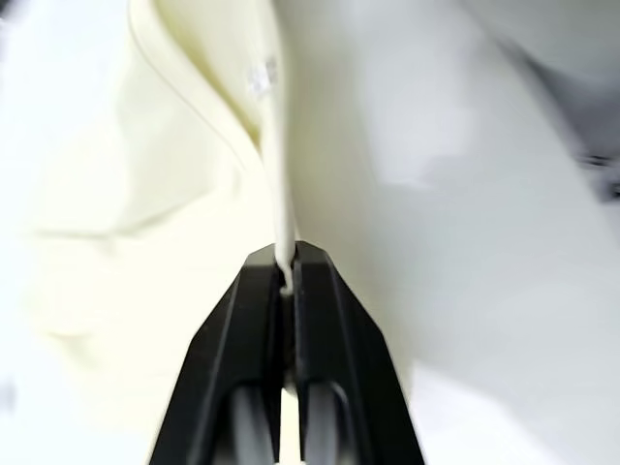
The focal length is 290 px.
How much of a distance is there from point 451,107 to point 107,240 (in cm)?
19.0

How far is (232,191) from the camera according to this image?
0.126 metres

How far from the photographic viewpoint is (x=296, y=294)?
0.066 meters

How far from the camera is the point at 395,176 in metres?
0.106

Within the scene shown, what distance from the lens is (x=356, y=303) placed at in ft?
0.214

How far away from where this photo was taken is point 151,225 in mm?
159

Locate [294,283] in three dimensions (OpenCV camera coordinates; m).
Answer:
(-0.003, 0.009, 0.068)

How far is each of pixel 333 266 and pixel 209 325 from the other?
0.103 feet

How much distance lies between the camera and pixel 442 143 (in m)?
0.100

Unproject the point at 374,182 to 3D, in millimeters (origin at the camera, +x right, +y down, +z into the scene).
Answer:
(24, -23, 108)

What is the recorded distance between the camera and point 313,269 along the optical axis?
0.070 m

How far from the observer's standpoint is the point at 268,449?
62mm

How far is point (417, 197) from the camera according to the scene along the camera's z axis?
10.2 cm

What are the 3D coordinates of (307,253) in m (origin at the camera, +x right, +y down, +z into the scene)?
(0.000, 0.002, 0.076)

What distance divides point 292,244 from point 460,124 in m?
0.070

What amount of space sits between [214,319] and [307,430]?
0.030 m
